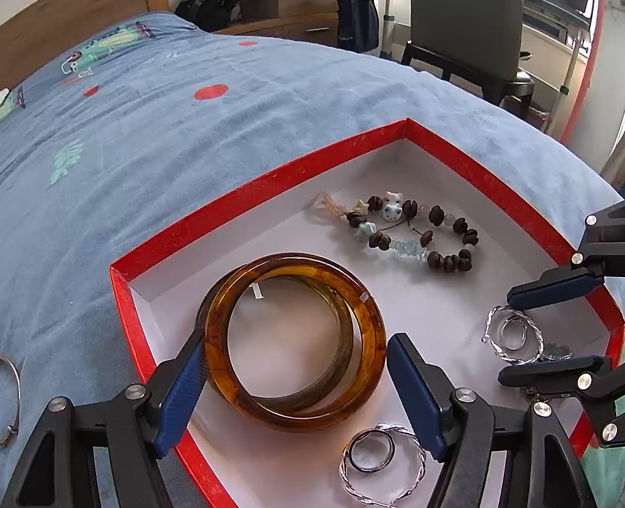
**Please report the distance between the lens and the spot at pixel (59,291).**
The estimated depth of the spot at pixel (59,291) from the camera is 134 mm.

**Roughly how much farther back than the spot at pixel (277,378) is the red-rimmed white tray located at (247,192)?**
Seen from the camera, the red-rimmed white tray located at (247,192) lies further off than the spot at pixel (277,378) by about 22 mm.

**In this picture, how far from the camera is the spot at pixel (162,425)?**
The camera sees the spot at pixel (162,425) at a depth of 59 mm.

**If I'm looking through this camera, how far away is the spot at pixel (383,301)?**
The z-distance from the camera to the spot at pixel (383,301) is 141 mm.

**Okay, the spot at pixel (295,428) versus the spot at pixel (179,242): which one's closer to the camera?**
Out of the spot at pixel (295,428) and the spot at pixel (179,242), closest to the camera is the spot at pixel (295,428).

